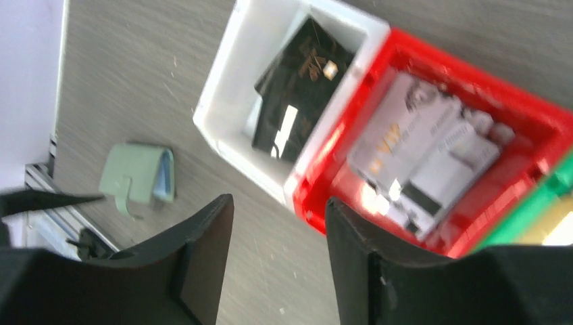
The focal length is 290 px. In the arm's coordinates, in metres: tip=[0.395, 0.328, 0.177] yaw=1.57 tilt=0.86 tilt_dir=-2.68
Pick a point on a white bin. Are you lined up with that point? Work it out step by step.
White bin: pixel (265, 20)
Going straight down, the gripper lands at: (349, 168)
Error right in the image ≈ -0.065 m
Error up in the image ≈ 0.130 m
Image right, in the arm's axes = (cos(yaw), sin(yaw)) = (cos(1.57), sin(1.57)) = (0.001, 1.000)
Image up, in the arm's axes = (-sin(yaw), cos(yaw)) = (-1.000, 0.001)
Move = error right × image right + error up × image up = -0.065 × (0.001, 1.000) + 0.130 × (-1.000, 0.001) = (-0.130, -0.065) m
Goal = tip + move = (0.395, 0.328) + (-0.130, -0.065) = (0.265, 0.263) m
Length of the move = √((-0.130)² + (-0.065)²) = 0.145 m
Lined up (within 0.02 m)? 0.145 ≥ 0.02, so no
